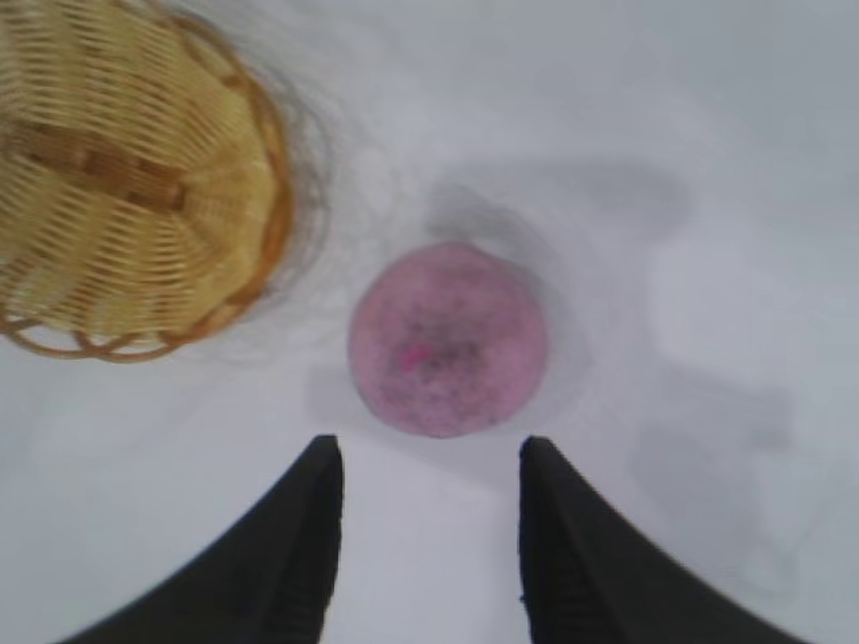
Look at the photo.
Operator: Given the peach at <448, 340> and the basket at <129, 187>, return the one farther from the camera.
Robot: the basket
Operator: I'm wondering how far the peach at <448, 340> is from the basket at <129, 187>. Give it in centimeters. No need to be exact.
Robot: roughly 13 cm
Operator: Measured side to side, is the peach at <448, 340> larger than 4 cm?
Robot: yes
